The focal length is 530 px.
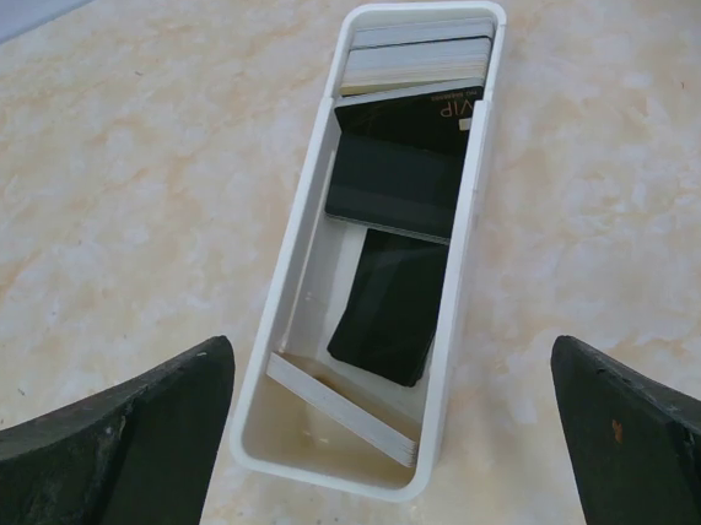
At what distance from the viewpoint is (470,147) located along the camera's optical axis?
0.880 ft

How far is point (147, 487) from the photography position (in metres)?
0.10

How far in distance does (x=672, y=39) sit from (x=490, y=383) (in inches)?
9.86

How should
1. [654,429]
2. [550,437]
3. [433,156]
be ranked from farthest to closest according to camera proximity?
[433,156], [550,437], [654,429]

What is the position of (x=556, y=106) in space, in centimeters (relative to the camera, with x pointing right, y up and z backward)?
(13.3, 10.1, -33.2)

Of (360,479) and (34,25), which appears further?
(34,25)

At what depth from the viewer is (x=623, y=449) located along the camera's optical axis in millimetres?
96

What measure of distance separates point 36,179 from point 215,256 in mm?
191

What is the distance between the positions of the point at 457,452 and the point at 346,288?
11.4 centimetres

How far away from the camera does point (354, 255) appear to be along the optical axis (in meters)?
0.33

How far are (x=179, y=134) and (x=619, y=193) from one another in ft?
1.05

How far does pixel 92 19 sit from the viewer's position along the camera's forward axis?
1.658 ft

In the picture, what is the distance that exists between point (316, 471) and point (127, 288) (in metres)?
0.22

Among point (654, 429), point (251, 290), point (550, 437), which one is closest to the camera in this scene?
point (654, 429)

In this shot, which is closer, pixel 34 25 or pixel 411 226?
pixel 411 226

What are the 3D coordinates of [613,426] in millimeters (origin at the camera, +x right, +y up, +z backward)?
(53, -33, -101)

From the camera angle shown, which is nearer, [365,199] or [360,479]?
[360,479]

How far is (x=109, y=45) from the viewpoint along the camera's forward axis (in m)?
0.48

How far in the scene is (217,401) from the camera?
0.452 feet

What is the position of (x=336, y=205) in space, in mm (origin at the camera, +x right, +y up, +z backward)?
(-7, 33, -310)

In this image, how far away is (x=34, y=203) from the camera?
0.45 m

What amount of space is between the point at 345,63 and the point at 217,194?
5.34 inches

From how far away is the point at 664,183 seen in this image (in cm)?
29.3
